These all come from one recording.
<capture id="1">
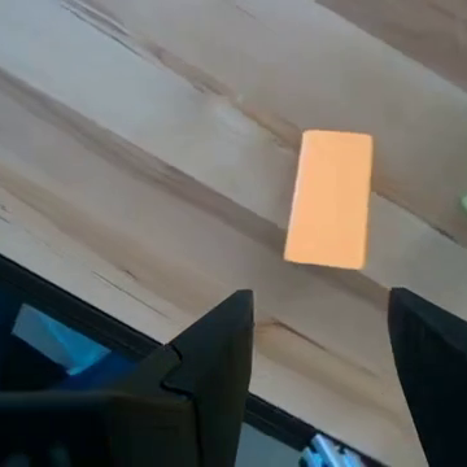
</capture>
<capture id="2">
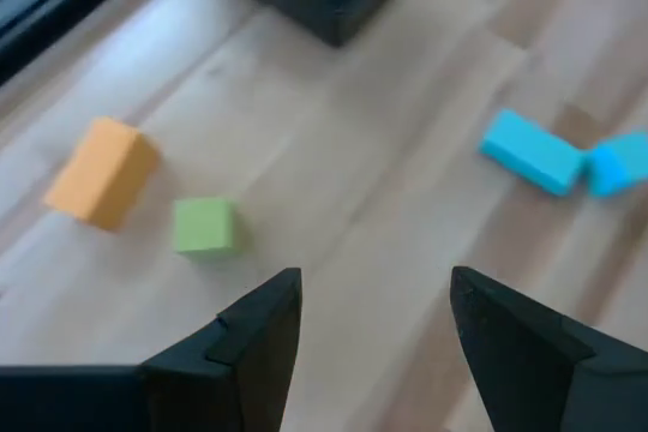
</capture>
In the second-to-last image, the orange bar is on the right.
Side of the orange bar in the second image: left.
